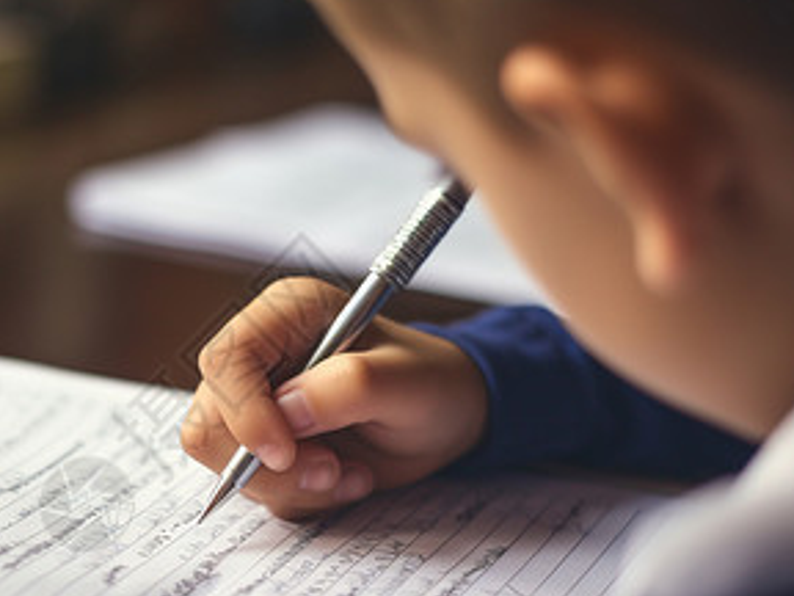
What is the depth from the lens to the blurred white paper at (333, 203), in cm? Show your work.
Opposite edges: (68, 212), (539, 292)
Physical size across the view ≈ 18.9 cm
Apparent size = √((539 − 68)² + (292 − 212)²) = 478 px
Focal length ≈ 2740 px
Depth = focal length × physical size / apparent size = 2740 × 18.9 / 478 = 108.3 cm
